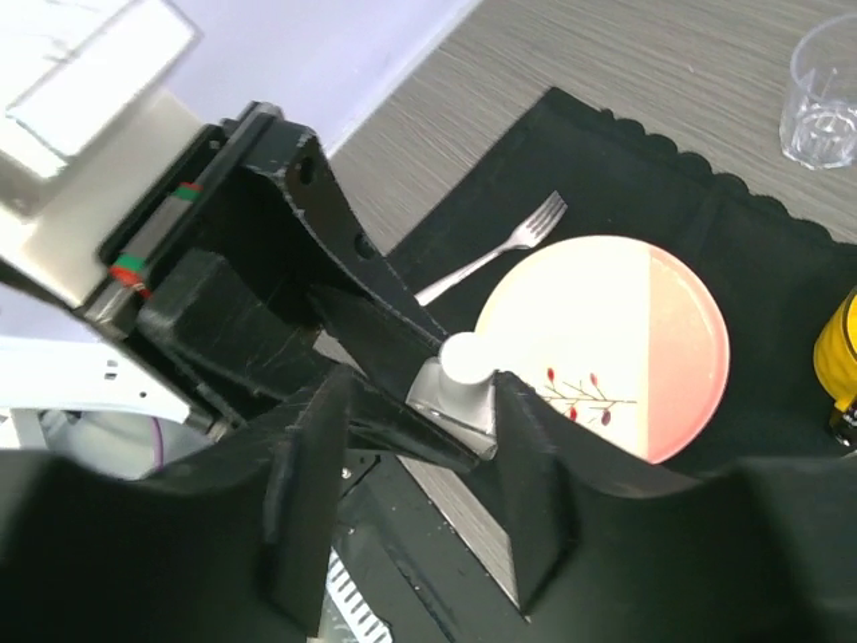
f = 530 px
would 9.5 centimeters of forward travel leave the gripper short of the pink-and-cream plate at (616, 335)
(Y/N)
Y.

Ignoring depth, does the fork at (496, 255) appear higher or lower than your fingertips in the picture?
Higher.

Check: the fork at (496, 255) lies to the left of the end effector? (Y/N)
N.

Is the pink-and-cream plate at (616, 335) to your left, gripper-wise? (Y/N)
N.

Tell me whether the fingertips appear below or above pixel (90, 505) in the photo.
Above.

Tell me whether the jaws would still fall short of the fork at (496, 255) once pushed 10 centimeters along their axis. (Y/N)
Y.

